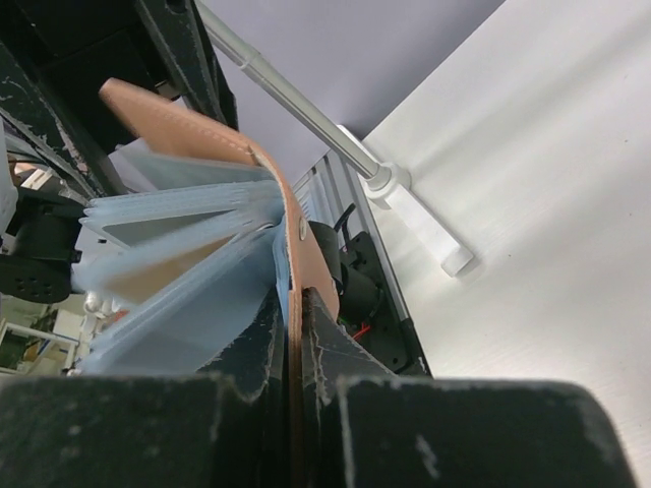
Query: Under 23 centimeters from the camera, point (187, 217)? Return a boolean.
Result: true
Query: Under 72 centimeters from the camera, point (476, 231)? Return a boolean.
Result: true
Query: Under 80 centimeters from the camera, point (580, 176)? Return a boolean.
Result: true
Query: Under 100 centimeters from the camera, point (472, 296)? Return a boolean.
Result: true
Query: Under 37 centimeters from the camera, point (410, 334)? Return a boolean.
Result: false
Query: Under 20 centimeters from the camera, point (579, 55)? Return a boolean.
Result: false
